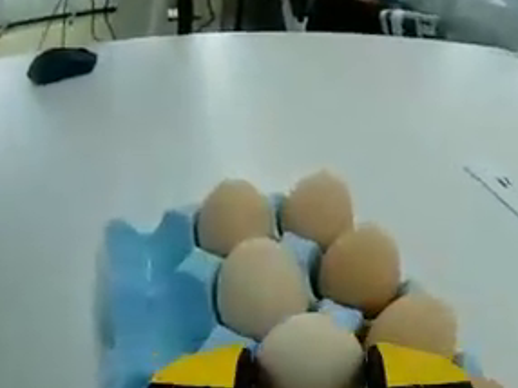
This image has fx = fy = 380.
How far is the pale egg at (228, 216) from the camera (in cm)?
19.8
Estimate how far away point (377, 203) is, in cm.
28.9
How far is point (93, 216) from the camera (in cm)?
23.3
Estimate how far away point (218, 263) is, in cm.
17.0
